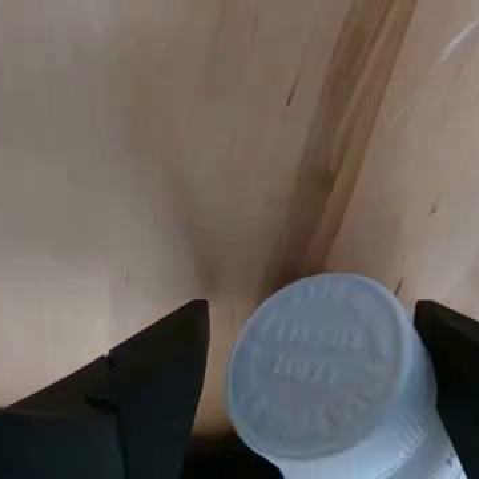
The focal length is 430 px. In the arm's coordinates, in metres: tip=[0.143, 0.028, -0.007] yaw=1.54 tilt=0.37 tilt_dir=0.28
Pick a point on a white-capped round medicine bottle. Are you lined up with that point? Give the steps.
White-capped round medicine bottle: at (330, 366)
Going straight down, the gripper lands at: (317, 315)
Gap right in the image ~ -0.002 m
Gap up in the image ~ 0.011 m, ignoring height (the point only appears below the landing spot because of the viewpoint)
Image right, in the arm's axes = (cos(yaw), sin(yaw)) = (cos(1.54), sin(1.54)) = (0.031, 1.000)
Image up, in the arm's axes = (-sin(yaw), cos(yaw)) = (-1.000, 0.031)
Move = gap right * image right + gap up * image up = -0.002 * (0.031, 1.000) + 0.011 * (-1.000, 0.031) = (-0.011, -0.002) m
Target = tip + move = (0.143, 0.028) + (-0.011, -0.002) = (0.132, 0.026) m
Length of the move = sqrt((-0.011)**2 + (-0.002)**2) = 0.011 m
Lined up (within 0.02 m)? 0.011 < 0.02, so yes
